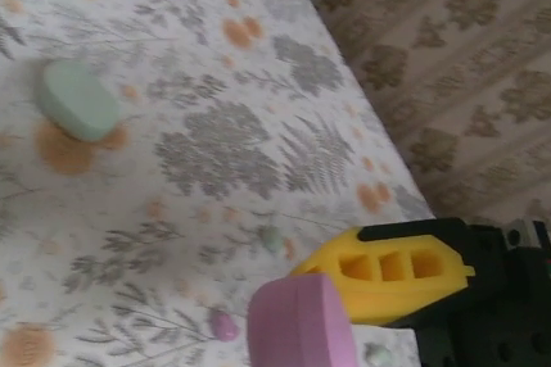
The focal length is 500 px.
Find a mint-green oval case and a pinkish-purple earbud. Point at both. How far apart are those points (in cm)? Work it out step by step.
Mint-green oval case: at (77, 100), depth ≈ 34.2 cm
Pinkish-purple earbud: at (224, 325), depth ≈ 36.3 cm
Difference across the image ≈ 18.7 cm
Depth difference = 36.3 - 34.2 = 2.1 cm
Total distance = sqrt(difference across the image^2 + depth difference^2) = sqrt(18.7^2 + 2.1^2) = 18.8 cm
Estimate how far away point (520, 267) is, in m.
0.17
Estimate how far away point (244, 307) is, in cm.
39.3
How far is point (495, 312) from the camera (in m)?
0.18
